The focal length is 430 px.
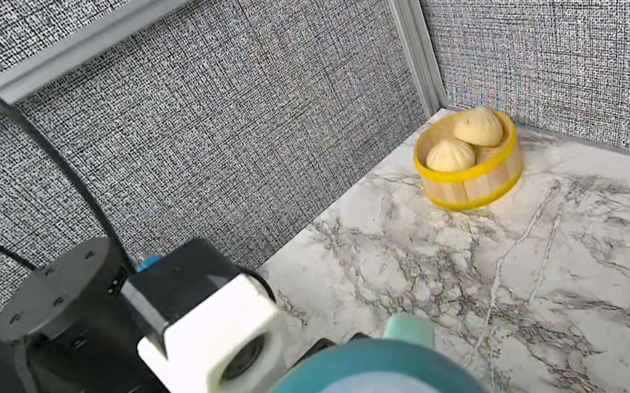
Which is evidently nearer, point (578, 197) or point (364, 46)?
point (578, 197)

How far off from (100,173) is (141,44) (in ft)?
0.598

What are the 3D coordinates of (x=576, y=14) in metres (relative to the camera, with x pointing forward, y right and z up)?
(0.554, 0.364, 0.237)

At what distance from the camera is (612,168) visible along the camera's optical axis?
0.560 m

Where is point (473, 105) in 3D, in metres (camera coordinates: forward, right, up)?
(0.858, 0.331, 0.176)

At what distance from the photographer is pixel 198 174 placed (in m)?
0.767

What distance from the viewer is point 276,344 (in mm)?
149

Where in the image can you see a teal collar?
[378,361]

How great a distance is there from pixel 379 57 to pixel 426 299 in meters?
0.498

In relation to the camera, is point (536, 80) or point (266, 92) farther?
point (266, 92)

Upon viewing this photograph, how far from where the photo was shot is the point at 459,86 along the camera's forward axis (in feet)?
2.867

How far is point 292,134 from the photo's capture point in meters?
0.827

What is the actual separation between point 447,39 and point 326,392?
2.799ft

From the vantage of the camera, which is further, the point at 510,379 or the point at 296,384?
the point at 510,379

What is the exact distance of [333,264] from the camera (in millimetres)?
704

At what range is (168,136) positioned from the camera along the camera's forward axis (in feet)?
2.404

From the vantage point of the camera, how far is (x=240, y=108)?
0.772 m

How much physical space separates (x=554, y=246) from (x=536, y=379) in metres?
0.178
